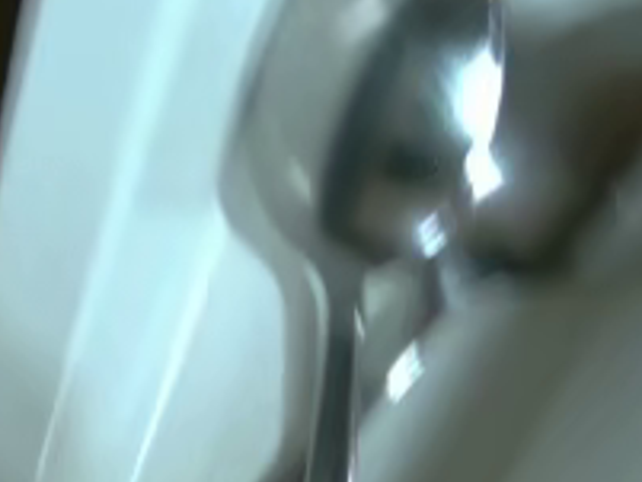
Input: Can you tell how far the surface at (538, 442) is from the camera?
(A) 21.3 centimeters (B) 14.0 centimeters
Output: (A) 21.3 centimeters
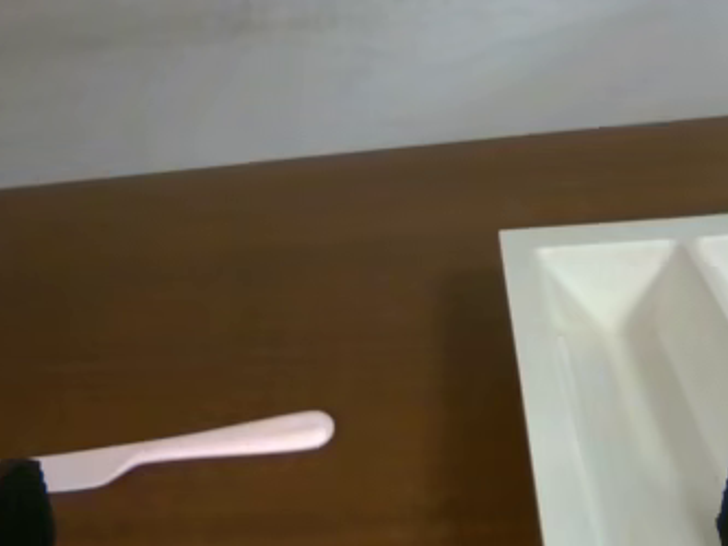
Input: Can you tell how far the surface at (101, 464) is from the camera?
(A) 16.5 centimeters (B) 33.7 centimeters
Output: (B) 33.7 centimeters
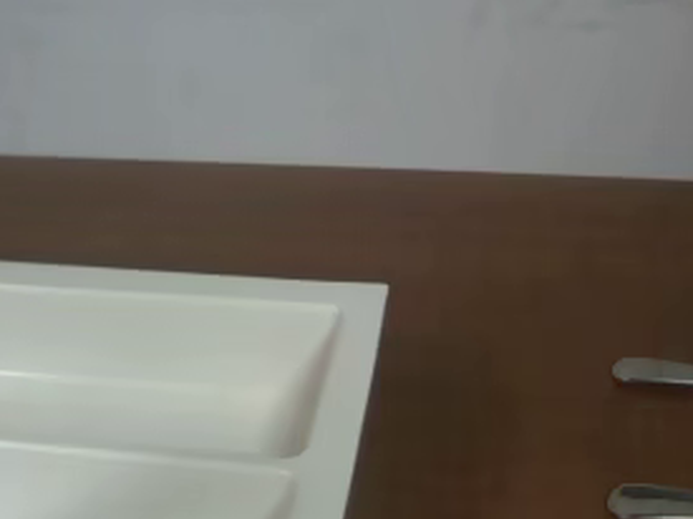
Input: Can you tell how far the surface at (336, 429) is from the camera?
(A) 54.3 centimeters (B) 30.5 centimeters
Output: (B) 30.5 centimeters
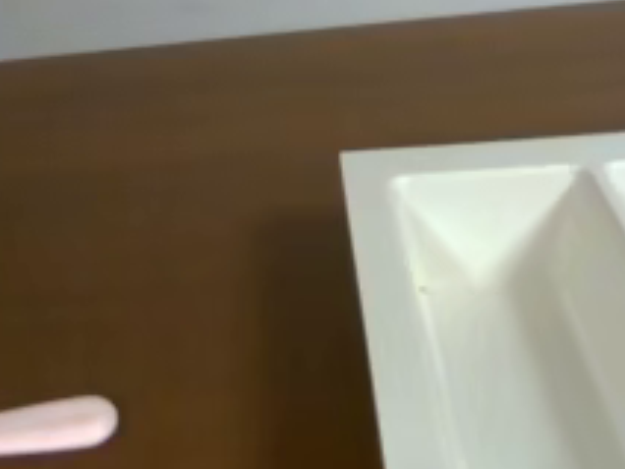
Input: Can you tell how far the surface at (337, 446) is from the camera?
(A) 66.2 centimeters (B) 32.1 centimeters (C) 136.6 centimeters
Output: (B) 32.1 centimeters
